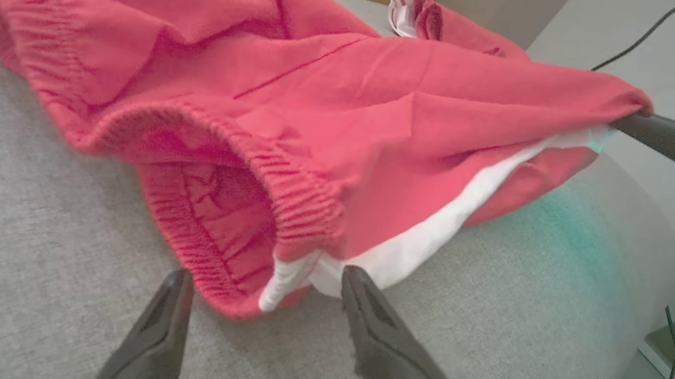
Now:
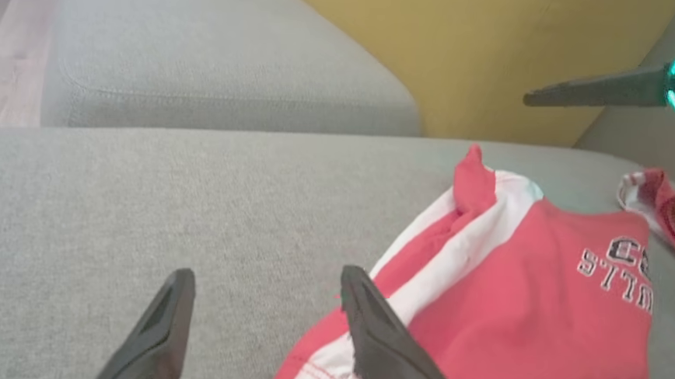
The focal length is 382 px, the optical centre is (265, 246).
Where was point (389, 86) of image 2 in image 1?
out of view
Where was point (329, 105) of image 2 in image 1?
out of view
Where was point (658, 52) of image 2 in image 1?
out of view
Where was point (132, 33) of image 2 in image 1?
out of view
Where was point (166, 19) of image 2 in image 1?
out of view
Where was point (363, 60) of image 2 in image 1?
out of view
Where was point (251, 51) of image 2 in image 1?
out of view
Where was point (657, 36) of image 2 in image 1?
out of view
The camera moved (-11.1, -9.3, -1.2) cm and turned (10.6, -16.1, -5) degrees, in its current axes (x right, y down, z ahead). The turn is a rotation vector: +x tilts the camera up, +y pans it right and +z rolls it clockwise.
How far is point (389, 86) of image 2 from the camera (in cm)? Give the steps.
In image 1: out of view, so can't triangulate
Estimated depth ≈ 60.7 cm
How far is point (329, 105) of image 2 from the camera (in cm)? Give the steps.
In image 1: out of view, so can't triangulate
Estimated depth ≈ 53.4 cm
